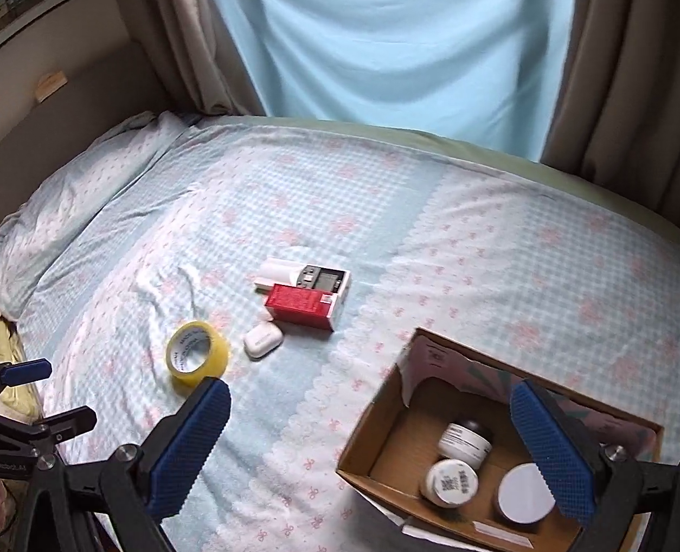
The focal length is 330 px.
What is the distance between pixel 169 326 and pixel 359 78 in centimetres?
90.7

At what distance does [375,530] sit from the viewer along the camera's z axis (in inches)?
11.70

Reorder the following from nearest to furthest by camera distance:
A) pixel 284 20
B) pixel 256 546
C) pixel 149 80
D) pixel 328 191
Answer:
pixel 256 546
pixel 328 191
pixel 284 20
pixel 149 80

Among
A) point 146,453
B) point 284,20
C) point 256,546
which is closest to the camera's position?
point 146,453

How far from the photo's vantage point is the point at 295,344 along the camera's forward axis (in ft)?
1.56

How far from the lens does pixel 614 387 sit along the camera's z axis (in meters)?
0.32

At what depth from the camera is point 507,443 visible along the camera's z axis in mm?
321

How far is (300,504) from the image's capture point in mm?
333

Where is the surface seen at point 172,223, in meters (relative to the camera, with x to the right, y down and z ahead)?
(-0.408, -0.128, 0.726)

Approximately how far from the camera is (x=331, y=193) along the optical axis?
0.66 metres

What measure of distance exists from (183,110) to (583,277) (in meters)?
1.47

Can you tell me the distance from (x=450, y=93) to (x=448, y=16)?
0.24m

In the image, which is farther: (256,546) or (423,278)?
(423,278)

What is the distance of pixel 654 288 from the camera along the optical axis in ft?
1.23

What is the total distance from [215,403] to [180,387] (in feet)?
1.42

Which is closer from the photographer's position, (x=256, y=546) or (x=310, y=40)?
(x=256, y=546)

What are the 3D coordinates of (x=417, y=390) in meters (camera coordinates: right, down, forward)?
(0.094, 0.143, 0.387)

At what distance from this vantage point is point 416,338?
33.8 centimetres

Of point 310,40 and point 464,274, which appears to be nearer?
point 464,274

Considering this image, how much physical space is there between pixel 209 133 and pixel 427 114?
69.4 centimetres

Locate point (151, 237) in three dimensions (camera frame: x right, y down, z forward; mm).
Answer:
(-461, -95, 711)

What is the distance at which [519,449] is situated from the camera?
31.2 cm

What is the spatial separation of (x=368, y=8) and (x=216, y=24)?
57.6cm
